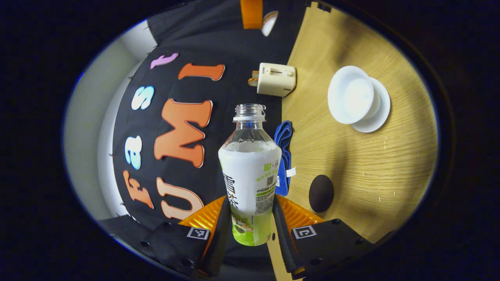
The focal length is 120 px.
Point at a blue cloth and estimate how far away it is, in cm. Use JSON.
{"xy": [283, 130], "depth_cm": 44.4}
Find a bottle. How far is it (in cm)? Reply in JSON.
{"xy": [249, 151], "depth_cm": 8.4}
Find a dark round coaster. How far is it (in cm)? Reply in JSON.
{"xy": [322, 185], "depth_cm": 20.8}
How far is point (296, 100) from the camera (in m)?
0.414
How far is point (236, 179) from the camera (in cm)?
8.8
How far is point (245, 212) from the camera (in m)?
0.094
